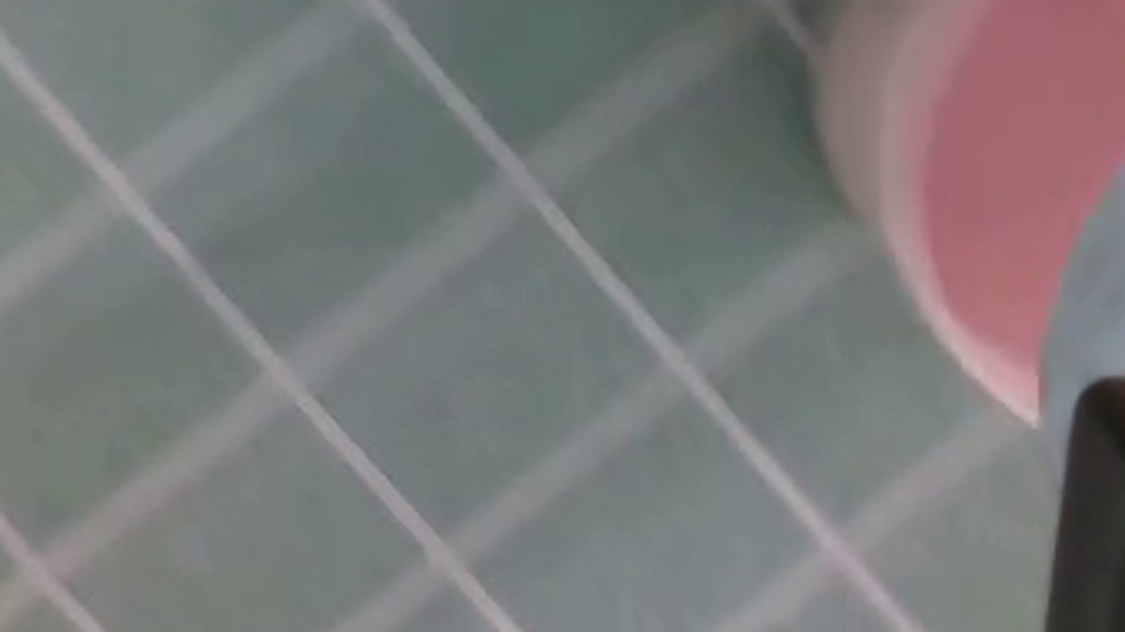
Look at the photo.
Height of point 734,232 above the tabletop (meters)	0.000
